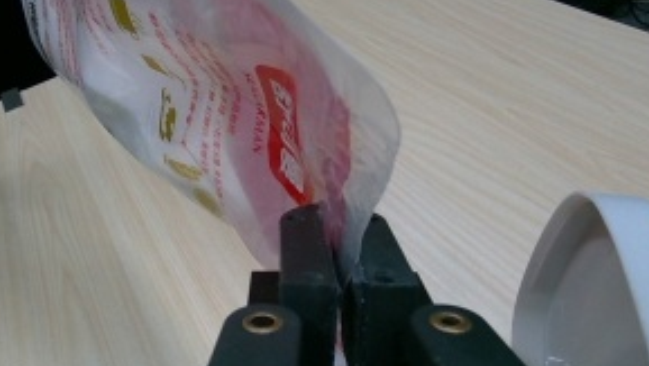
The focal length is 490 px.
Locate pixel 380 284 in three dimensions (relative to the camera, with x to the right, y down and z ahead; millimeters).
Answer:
(9, 16, 78)

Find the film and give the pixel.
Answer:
[261,113]

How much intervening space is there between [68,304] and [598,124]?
0.41 m

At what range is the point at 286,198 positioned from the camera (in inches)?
5.71

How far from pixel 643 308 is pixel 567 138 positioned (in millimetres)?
328

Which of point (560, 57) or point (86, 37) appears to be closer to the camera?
point (86, 37)

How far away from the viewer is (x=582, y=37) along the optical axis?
476mm

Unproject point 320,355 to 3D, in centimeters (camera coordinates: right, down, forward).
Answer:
(-0.1, 2.8, 7.7)

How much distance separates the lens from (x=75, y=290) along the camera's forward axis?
0.32m

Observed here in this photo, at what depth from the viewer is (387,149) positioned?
0.09m

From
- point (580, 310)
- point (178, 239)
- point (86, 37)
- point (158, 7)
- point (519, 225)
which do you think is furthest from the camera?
point (178, 239)

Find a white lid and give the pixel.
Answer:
(625, 304)

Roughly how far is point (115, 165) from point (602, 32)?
1.505 ft

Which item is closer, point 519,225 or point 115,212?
point 519,225

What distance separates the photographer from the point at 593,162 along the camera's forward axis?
1.180 feet

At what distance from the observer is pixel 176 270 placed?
32.8cm

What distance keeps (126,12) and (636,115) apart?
377 mm

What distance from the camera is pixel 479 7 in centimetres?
53.7

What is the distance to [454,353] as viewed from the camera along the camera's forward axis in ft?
0.21
